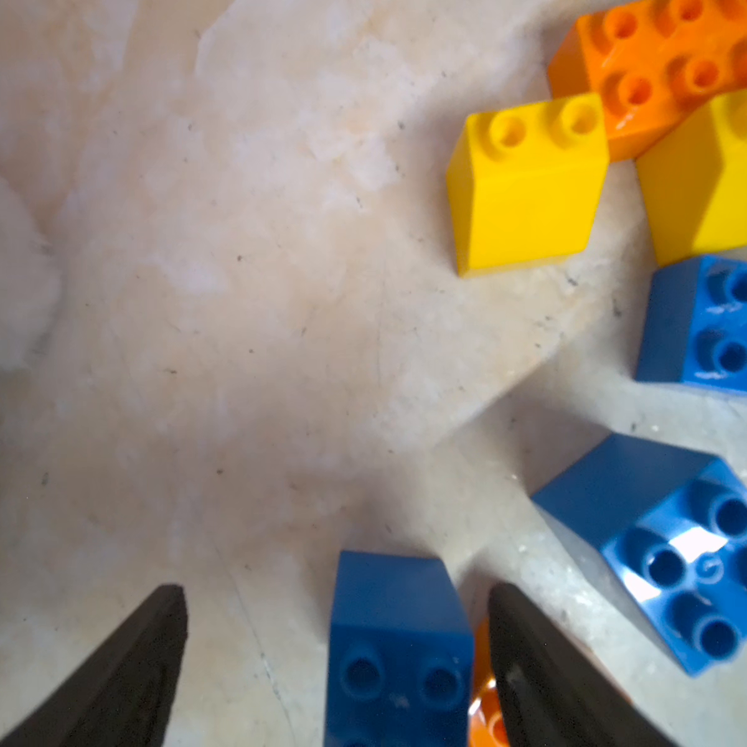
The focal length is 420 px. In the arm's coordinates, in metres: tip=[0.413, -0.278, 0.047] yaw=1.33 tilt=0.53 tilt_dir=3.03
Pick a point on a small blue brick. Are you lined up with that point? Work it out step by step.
Small blue brick: at (397, 646)
Where the gripper would land: (333, 605)
Gap right in the image ≈ 0.014 m
Gap up in the image ≈ -0.002 m
Image right, in the arm's axes = (cos(yaw), sin(yaw)) = (cos(1.33), sin(1.33)) = (0.238, 0.971)
Image up, in the arm's axes = (-sin(yaw), cos(yaw)) = (-0.971, 0.238)
Move = gap right × image right + gap up × image up = 0.014 × (0.238, 0.971) + (-0.002) × (-0.971, 0.238) = (0.005, 0.013) m
Target = tip + move = (0.413, -0.278) + (0.005, 0.013) = (0.418, -0.265) m
Distance to move = √(0.005² + 0.013²) = 0.014 m
Lined up (within 0.02 m)? 0.014 < 0.02, so yes
